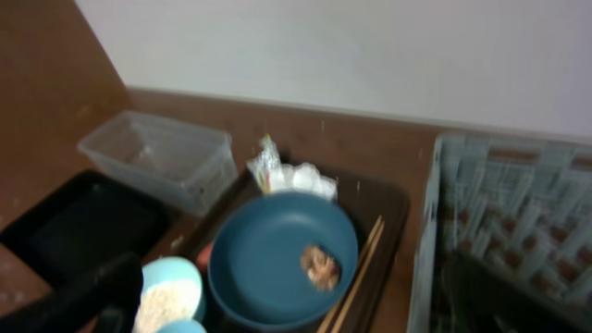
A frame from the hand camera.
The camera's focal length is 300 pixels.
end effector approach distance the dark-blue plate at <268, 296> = 8.7 inches
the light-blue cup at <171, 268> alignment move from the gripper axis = left by 6.7 inches; down by 9.1 inches
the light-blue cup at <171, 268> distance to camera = 16.3 inches
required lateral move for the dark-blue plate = left
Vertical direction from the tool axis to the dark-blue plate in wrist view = down
